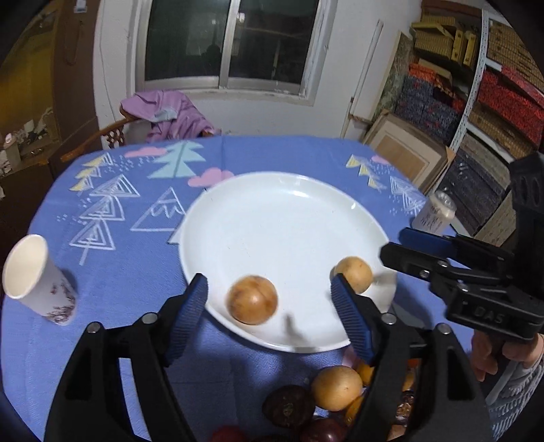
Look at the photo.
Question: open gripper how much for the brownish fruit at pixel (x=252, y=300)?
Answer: It measures about 0.042 m.

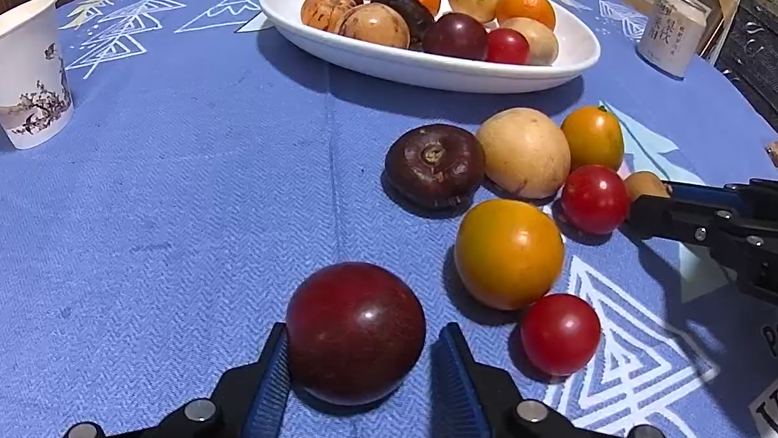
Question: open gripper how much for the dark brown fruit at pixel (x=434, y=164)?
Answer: It measures about 0.040 m.

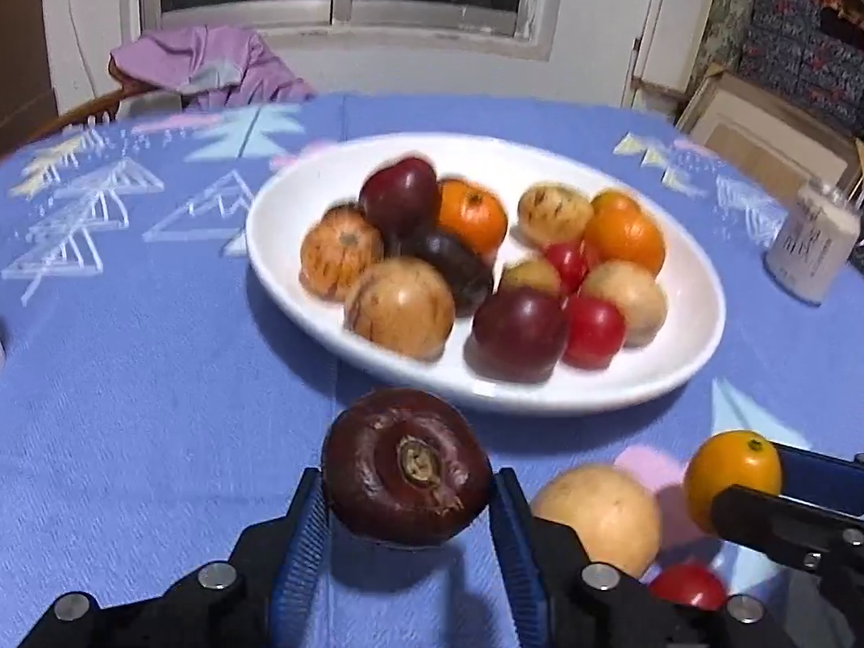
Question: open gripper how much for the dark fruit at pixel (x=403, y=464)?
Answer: It measures about 0.040 m.

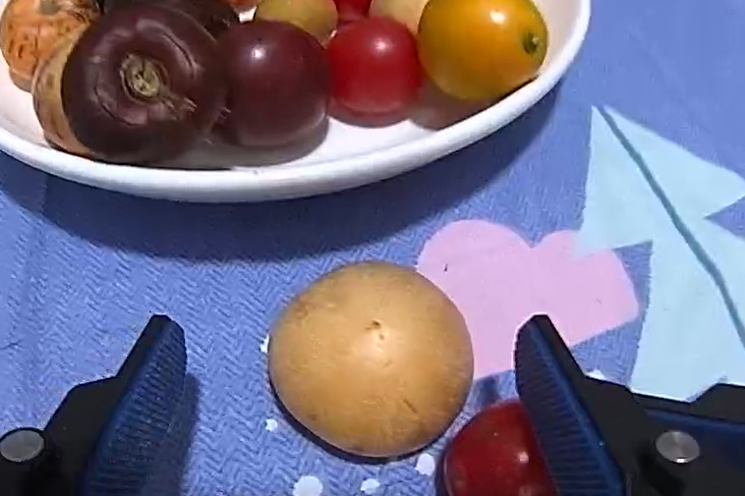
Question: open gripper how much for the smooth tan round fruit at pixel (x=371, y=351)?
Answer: It measures about 0.044 m.

